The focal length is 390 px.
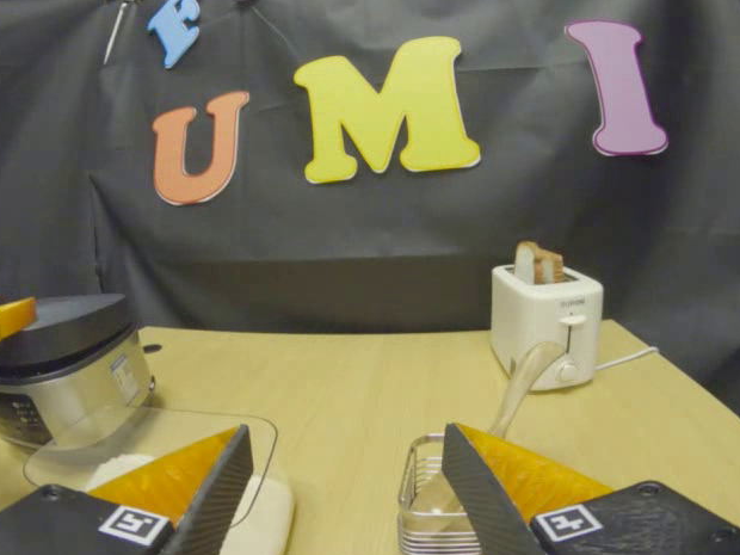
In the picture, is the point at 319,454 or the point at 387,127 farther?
the point at 387,127

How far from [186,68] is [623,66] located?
3.573ft

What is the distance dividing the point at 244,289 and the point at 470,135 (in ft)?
2.054

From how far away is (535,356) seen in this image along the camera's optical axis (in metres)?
0.285

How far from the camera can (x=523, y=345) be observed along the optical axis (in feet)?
1.602

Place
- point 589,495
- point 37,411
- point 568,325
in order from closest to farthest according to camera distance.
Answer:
point 589,495 → point 37,411 → point 568,325

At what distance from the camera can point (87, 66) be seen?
939mm

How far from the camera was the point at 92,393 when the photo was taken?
1.116ft

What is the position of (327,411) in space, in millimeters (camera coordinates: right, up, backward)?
(-56, -207, -510)

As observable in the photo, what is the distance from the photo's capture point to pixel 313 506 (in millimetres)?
309

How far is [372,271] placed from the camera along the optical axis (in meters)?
0.787

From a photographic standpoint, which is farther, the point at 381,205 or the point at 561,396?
the point at 381,205

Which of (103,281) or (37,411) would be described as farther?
(103,281)

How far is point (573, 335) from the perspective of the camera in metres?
0.460

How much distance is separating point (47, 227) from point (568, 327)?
4.558 ft

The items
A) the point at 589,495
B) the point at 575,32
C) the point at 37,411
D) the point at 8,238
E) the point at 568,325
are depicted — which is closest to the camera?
the point at 589,495

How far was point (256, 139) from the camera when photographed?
844 millimetres

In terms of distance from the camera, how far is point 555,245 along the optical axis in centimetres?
67.6

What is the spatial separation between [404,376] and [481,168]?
1.440ft

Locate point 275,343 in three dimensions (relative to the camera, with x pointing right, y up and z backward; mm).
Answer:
(-205, -161, -831)

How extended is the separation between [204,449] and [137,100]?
4.171 ft

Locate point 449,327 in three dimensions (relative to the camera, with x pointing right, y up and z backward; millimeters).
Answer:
(162, -113, -782)

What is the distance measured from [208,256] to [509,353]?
71.6cm
